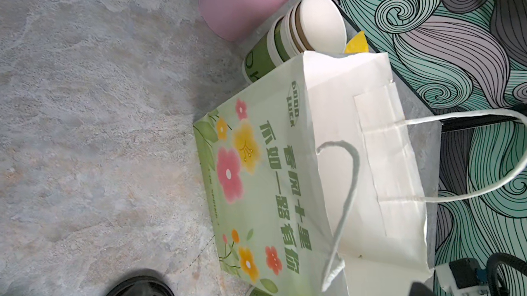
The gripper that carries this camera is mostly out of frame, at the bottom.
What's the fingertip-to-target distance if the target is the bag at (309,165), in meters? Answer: Roughly 0.121 meters
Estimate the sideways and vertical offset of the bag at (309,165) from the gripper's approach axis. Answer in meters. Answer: 0.022 meters to the right, then 0.027 meters down
